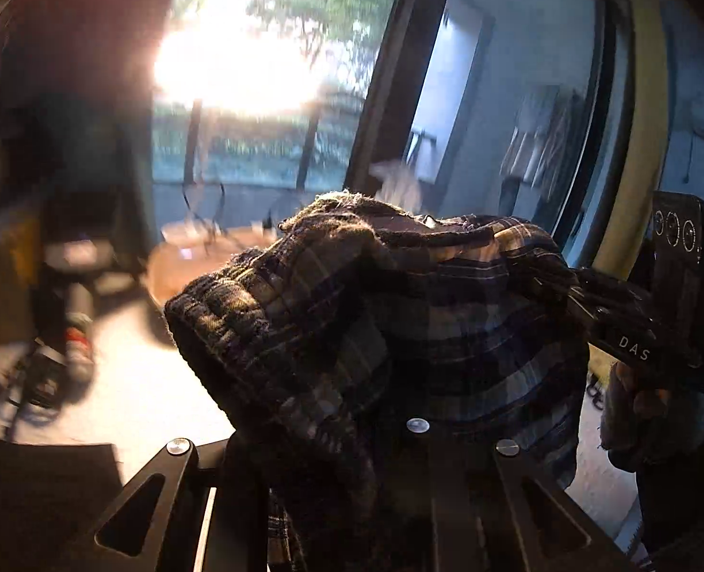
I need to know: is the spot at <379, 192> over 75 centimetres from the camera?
No.

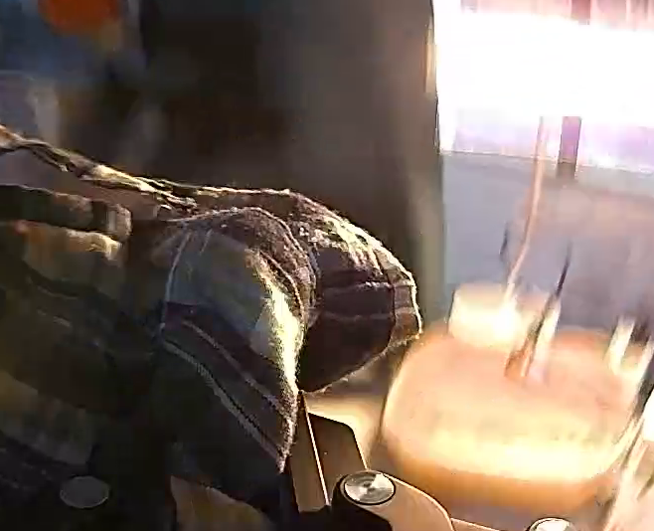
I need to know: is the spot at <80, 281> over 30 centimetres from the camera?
No.

